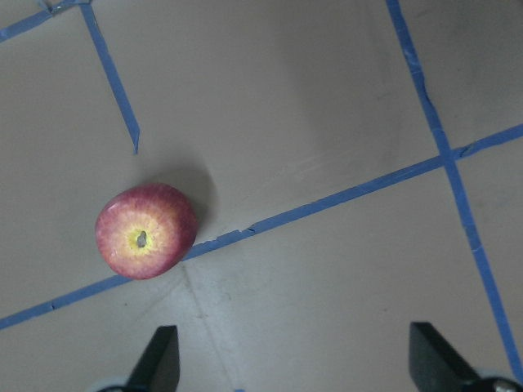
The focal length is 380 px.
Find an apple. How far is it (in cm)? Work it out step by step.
Position in the image: (145, 228)
Endpoints: (101, 253), (191, 208)
Apparent span = sqrt((191 - 101)^2 + (253 - 208)^2) = 101 px
True span: about 7.4 cm
Depth = focal length * true span / apparent span = 380 * 7.4 / 101 = 27.8 cm
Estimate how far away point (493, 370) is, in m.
0.34
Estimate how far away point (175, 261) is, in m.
0.29
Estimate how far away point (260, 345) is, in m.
0.35
